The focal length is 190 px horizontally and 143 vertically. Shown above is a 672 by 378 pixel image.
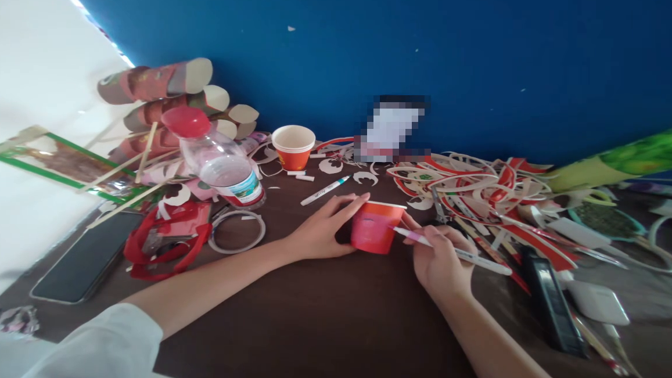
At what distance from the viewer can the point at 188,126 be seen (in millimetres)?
124

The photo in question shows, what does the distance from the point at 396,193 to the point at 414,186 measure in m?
0.041

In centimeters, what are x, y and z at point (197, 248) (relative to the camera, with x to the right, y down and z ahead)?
(-17.6, 10.2, 21.4)

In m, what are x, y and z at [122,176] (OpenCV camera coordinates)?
(-0.352, -0.026, 0.247)

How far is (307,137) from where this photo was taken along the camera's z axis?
1.000ft

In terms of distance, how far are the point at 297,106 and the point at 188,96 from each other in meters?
0.190

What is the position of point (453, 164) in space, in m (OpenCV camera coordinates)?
(0.228, -0.067, 0.417)

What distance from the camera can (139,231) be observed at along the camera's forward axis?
0.759ft

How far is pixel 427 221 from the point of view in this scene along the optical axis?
1.175 ft

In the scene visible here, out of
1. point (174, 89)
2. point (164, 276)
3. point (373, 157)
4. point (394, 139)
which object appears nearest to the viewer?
point (174, 89)

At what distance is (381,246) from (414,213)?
0.136m

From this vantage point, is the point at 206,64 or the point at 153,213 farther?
the point at 153,213

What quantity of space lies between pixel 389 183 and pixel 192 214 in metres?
0.372

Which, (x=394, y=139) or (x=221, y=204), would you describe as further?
(x=394, y=139)

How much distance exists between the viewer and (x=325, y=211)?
0.888 ft

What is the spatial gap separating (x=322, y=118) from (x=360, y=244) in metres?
0.322

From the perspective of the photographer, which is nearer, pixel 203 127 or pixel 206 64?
pixel 203 127

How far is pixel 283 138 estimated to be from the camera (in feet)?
1.020

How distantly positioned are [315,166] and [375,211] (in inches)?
7.35

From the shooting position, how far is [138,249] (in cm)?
22.7

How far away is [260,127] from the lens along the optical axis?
1.210 ft

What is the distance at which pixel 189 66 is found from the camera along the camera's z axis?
0.662ft

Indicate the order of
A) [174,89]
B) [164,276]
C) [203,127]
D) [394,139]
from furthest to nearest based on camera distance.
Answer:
[394,139] → [164,276] → [174,89] → [203,127]
